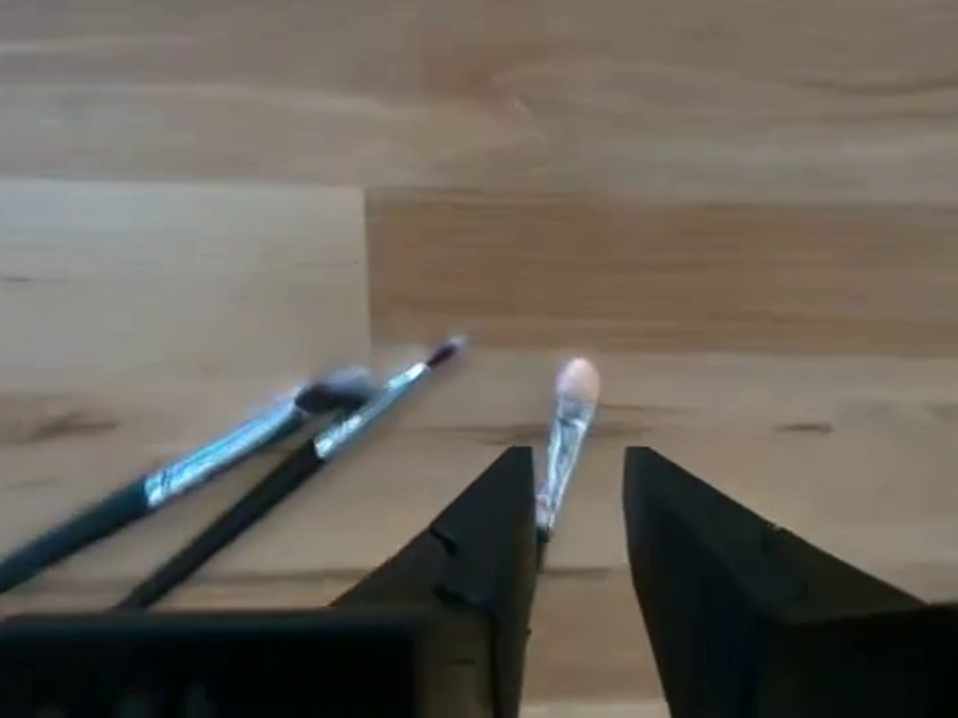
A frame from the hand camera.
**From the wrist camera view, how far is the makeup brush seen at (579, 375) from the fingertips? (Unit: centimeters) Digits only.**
3.3

